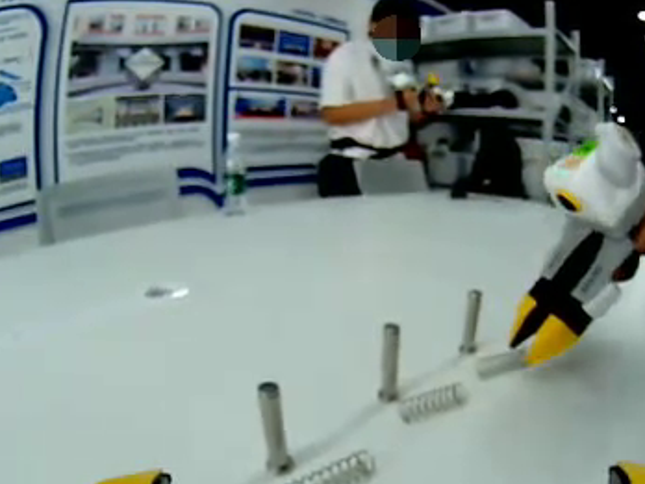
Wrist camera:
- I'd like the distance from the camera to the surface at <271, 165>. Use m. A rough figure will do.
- 2.49m
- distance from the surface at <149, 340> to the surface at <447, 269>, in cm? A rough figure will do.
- 43cm
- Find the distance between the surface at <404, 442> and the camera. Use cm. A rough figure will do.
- 22cm
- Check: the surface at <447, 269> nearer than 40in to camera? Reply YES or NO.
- YES
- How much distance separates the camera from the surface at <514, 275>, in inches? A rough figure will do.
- 21in
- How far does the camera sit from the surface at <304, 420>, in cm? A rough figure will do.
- 25cm
